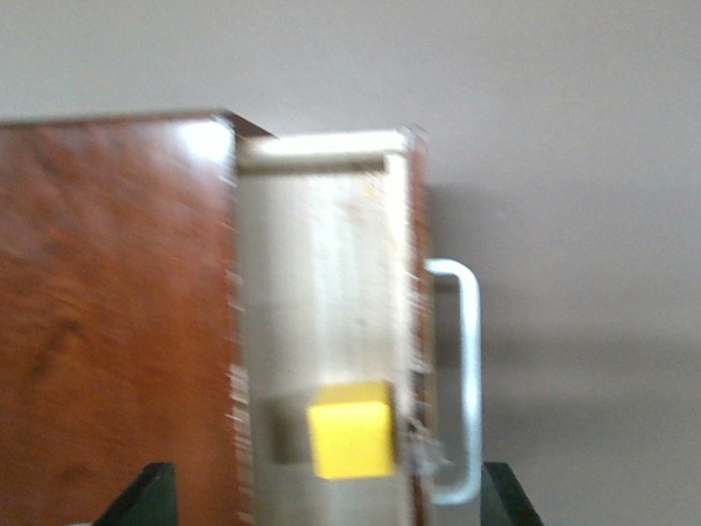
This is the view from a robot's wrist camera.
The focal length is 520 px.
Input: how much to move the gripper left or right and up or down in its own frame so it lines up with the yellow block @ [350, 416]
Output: The gripper should go 0.003 m right and 0.039 m down.
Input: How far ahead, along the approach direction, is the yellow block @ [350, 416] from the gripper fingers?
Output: 0.160 m from the fingertips.
